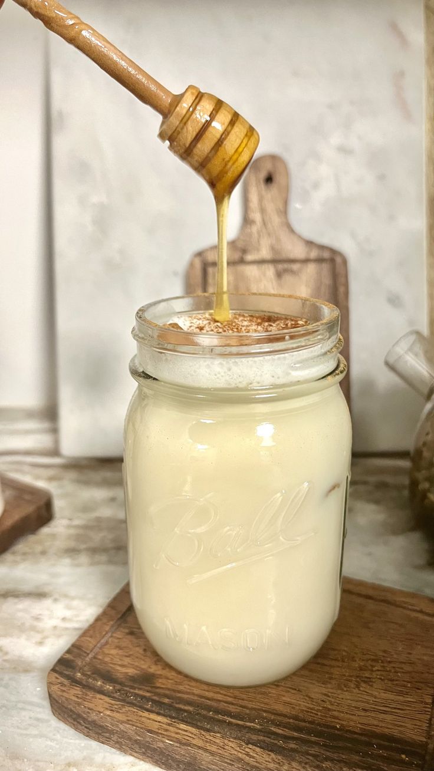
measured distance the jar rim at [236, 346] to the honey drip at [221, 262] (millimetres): 49
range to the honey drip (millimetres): 355
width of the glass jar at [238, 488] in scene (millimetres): 76
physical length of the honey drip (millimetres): 46
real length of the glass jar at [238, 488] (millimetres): 135
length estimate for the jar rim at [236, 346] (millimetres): 69
